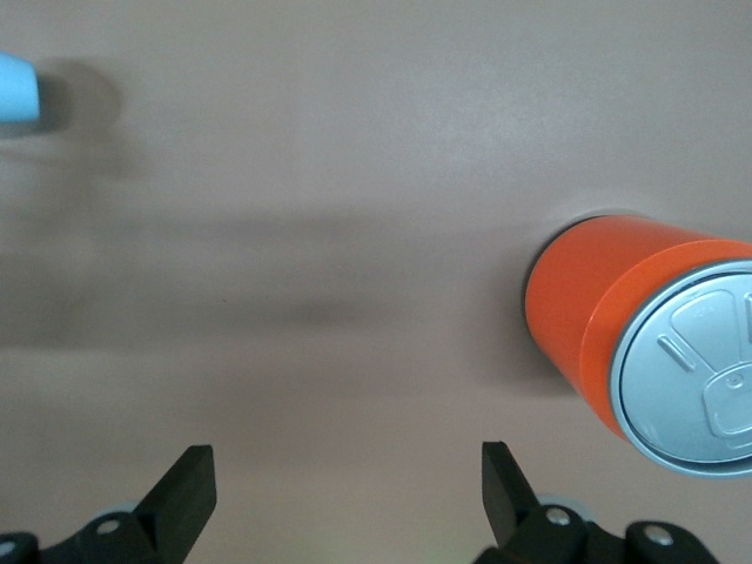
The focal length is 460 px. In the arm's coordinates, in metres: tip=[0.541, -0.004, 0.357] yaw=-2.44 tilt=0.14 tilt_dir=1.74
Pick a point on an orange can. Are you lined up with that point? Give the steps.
Orange can: pixel (635, 341)
Spot straight below the gripper: (389, 261)
Gap right in the image ~ 0.180 m
Gap up in the image ~ -0.018 m
Image right, in the arm's axes = (cos(yaw), sin(yaw)) = (cos(-2.44), sin(-2.44)) = (-0.764, -0.645)
Image up, in the arm's axes = (-sin(yaw), cos(yaw)) = (0.645, -0.764)
Move = gap right * image right + gap up * image up = 0.180 * (-0.764, -0.645) + (-0.018) * (0.645, -0.764) = (-0.149, -0.102) m
Target = tip + move = (0.541, -0.004) + (-0.149, -0.102) = (0.392, -0.106) m
Length of the move = sqrt((-0.149)**2 + (-0.102)**2) = 0.181 m
Lined up (within 0.02 m)? 0.181 >= 0.02, so no
